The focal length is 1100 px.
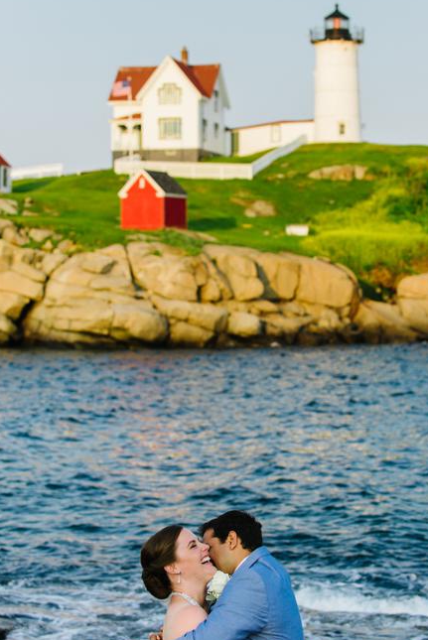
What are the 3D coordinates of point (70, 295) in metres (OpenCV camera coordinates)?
(-6.82, -1.18, 51.85)

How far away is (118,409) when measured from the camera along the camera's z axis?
35.2m

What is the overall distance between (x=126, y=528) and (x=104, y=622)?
18.1 feet

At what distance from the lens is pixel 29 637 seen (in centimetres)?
1363

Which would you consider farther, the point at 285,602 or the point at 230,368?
the point at 230,368

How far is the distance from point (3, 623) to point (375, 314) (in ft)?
147

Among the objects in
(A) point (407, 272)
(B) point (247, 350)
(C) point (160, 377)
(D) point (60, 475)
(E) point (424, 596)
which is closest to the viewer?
(E) point (424, 596)

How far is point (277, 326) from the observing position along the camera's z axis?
54.3 metres

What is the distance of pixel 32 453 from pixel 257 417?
8.55 m

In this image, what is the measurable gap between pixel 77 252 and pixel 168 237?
5440 millimetres

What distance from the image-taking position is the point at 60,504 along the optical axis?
21962 millimetres

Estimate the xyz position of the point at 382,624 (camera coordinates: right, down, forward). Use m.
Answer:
(2.26, 4.09, 14.68)

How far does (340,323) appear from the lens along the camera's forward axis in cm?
5565

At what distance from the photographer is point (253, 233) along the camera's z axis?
66.5m

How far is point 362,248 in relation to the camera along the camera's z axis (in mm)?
62912

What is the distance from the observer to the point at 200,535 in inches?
272

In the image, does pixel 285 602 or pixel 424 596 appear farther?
pixel 424 596

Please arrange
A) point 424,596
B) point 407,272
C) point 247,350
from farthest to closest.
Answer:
point 407,272
point 247,350
point 424,596

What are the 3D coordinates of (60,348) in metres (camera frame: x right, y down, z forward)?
(-7.33, 1.37, 52.12)

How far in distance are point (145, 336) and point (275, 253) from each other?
10.5m

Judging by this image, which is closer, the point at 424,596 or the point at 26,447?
the point at 424,596

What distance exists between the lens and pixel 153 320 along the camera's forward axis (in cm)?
5102

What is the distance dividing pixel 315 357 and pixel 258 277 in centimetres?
714
